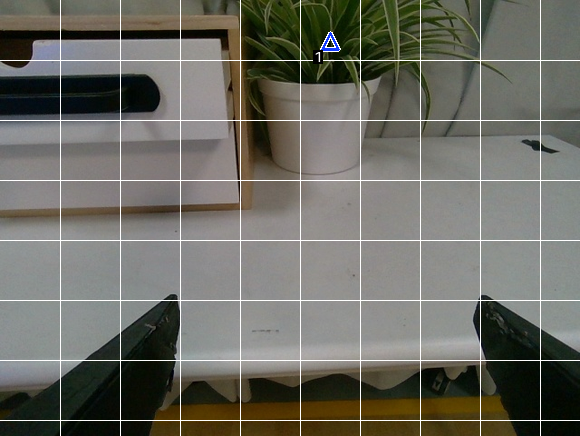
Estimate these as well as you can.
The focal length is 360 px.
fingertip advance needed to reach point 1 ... 43cm
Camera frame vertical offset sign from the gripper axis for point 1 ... Up
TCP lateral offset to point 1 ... 4cm to the right
